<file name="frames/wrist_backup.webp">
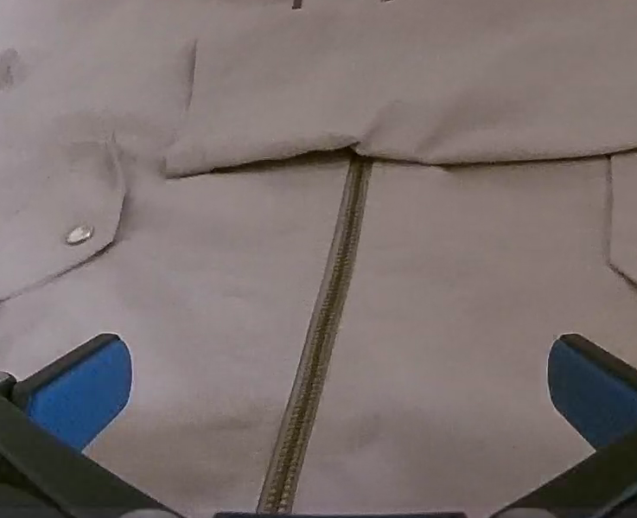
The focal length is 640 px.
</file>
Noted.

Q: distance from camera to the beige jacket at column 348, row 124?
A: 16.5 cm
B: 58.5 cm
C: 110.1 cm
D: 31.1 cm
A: D: 31.1 cm
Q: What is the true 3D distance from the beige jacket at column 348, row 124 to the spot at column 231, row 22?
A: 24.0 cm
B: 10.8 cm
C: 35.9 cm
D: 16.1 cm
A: D: 16.1 cm
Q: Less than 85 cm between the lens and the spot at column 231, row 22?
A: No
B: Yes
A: B: Yes
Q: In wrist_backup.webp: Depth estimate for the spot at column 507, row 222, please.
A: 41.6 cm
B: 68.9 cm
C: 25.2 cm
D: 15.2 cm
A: C: 25.2 cm
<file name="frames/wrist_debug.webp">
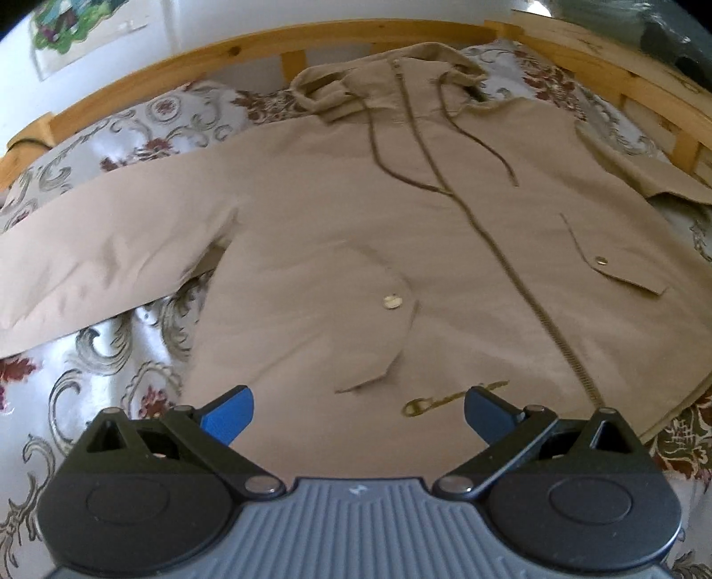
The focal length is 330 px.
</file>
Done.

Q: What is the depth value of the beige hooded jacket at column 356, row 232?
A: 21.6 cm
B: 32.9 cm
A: B: 32.9 cm
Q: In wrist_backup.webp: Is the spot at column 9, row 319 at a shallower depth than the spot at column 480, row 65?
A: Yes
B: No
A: A: Yes
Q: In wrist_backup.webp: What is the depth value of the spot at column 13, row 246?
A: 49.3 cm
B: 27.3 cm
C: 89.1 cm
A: B: 27.3 cm
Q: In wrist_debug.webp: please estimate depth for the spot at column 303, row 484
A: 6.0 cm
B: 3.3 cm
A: A: 6.0 cm
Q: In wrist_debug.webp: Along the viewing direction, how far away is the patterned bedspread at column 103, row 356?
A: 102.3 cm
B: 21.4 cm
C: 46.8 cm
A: B: 21.4 cm
